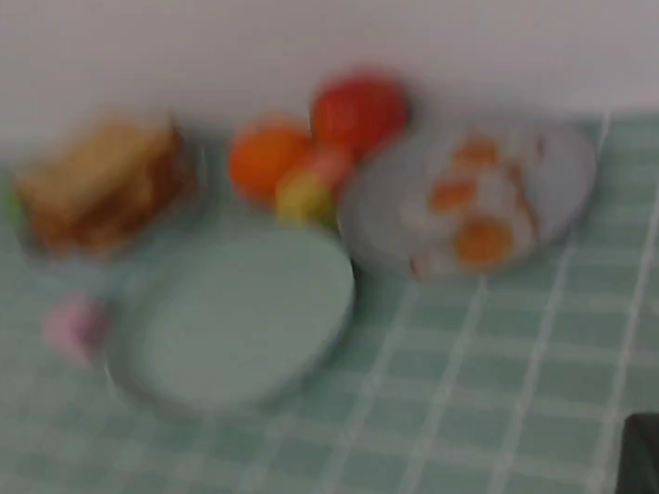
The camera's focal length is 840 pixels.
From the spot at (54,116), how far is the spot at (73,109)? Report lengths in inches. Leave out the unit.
1.3
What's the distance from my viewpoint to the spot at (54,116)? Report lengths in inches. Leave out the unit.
35.3
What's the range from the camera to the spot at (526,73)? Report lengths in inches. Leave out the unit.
25.2
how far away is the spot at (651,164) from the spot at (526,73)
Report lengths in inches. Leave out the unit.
5.1
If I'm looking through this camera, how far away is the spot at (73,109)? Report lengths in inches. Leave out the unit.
34.5
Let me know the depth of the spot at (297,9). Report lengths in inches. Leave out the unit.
26.4
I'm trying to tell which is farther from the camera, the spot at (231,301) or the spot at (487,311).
spot at (231,301)
